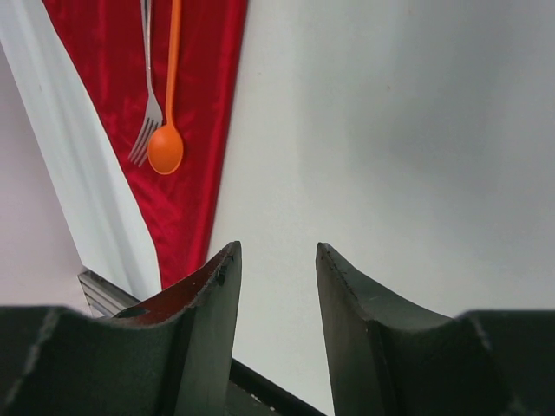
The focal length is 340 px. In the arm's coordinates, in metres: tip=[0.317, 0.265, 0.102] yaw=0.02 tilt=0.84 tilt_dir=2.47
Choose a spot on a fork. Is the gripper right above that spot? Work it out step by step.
Fork: pixel (153, 120)
Where the gripper would land: (369, 197)
Error right in the image: about -0.223 m
Error up in the image: about 0.029 m
Image right, in the arm's axes = (cos(yaw), sin(yaw)) = (cos(0.02), sin(0.02)) = (1.000, 0.020)
Image up, in the arm's axes = (-sin(yaw), cos(yaw)) = (-0.020, 1.000)
Move = error right * image right + error up * image up = -0.223 * (1.000, 0.020) + 0.029 * (-0.020, 1.000) = (-0.224, 0.025) m
Goal = tip + move = (0.317, 0.265) + (-0.224, 0.025) = (0.093, 0.290) m
Length of the move = sqrt((-0.224)^2 + 0.025^2) = 0.225 m
Lined up (within 0.02 m)? 0.225 >= 0.02, so no
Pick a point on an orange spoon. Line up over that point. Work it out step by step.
Orange spoon: pixel (165, 151)
Where the gripper would land: (369, 197)
Error right in the image: about -0.193 m
Error up in the image: about 0.006 m
Image right, in the arm's axes = (cos(yaw), sin(yaw)) = (cos(0.02), sin(0.02)) = (1.000, 0.020)
Image up, in the arm's axes = (-sin(yaw), cos(yaw)) = (-0.020, 1.000)
Move = error right * image right + error up * image up = -0.193 * (1.000, 0.020) + 0.006 * (-0.020, 1.000) = (-0.193, 0.002) m
Goal = tip + move = (0.317, 0.265) + (-0.193, 0.002) = (0.124, 0.267) m
Length of the move = sqrt((-0.193)^2 + 0.002^2) = 0.193 m
Lined up already (within 0.02 m)? 0.193 >= 0.02, so no
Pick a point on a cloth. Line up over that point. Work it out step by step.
Cloth: pixel (99, 32)
Where the gripper would land: (369, 197)
Error right in the image: about -0.294 m
Error up in the image: about 0.110 m
Image right, in the arm's axes = (cos(yaw), sin(yaw)) = (cos(0.02), sin(0.02)) = (1.000, 0.020)
Image up, in the arm's axes = (-sin(yaw), cos(yaw)) = (-0.020, 1.000)
Move = error right * image right + error up * image up = -0.294 * (1.000, 0.020) + 0.110 * (-0.020, 1.000) = (-0.296, 0.104) m
Goal = tip + move = (0.317, 0.265) + (-0.296, 0.104) = (0.021, 0.369) m
Length of the move = sqrt((-0.296)^2 + 0.104^2) = 0.314 m
Lined up already (within 0.02 m)? 0.314 >= 0.02, so no
